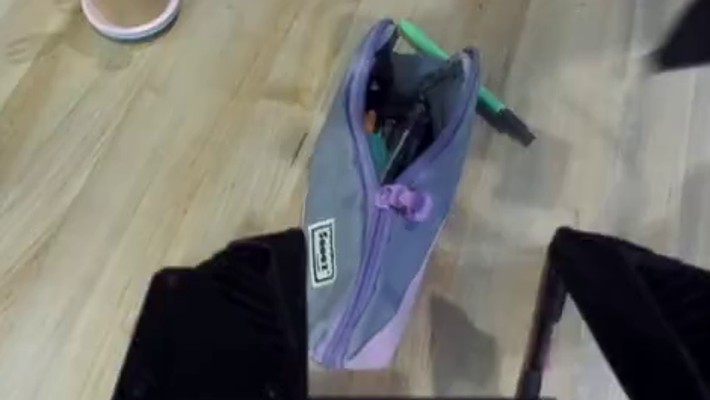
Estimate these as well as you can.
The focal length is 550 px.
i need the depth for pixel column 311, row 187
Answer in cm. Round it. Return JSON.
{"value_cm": 36}
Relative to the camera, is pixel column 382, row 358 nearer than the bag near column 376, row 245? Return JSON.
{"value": false}
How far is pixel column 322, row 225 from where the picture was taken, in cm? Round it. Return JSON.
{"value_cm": 34}
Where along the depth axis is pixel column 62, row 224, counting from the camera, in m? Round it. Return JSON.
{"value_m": 0.38}
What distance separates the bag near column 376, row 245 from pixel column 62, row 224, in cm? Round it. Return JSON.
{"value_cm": 23}
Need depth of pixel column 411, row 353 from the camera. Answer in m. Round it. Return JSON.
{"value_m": 0.37}
